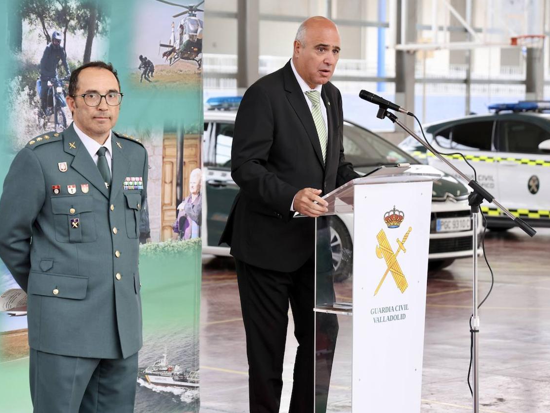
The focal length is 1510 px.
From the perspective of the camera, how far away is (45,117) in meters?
5.94

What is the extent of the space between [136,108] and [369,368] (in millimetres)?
1818

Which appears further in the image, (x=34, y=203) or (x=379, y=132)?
(x=379, y=132)

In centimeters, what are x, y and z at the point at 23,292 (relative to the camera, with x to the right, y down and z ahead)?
(-86, 30, 516)

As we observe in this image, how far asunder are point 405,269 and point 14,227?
158 centimetres

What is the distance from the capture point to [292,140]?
5.78 metres

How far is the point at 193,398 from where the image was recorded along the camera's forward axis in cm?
683

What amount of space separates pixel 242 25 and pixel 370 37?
4.83 meters

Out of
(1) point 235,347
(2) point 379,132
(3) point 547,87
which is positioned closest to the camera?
(1) point 235,347

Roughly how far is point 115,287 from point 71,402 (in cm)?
36

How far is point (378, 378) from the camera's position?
5.24 metres

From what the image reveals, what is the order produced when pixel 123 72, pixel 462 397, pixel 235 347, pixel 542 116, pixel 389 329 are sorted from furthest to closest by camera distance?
pixel 542 116, pixel 235 347, pixel 462 397, pixel 123 72, pixel 389 329

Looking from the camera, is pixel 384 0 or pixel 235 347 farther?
pixel 384 0

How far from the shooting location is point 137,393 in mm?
6543

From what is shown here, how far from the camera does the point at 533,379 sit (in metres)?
8.58

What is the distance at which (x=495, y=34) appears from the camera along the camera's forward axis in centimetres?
2923

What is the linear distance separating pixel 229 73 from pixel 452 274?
568 inches

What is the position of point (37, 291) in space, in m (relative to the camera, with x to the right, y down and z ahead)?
(-0.69, 0.25, 4.34)

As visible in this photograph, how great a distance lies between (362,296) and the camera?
200 inches

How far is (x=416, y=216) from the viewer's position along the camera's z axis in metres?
5.38

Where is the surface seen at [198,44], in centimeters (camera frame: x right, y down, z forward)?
(-34, -72, 670)

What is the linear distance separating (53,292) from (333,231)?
152 cm

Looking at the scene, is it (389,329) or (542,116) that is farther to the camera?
(542,116)
